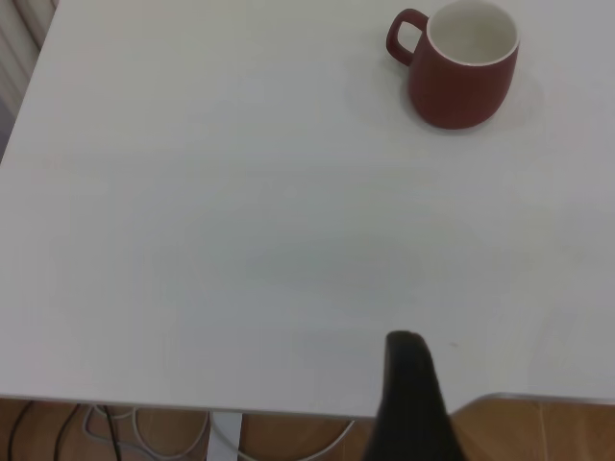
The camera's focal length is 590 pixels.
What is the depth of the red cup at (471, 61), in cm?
53.0
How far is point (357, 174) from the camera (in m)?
0.545
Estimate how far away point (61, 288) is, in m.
0.500
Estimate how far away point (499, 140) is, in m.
0.558
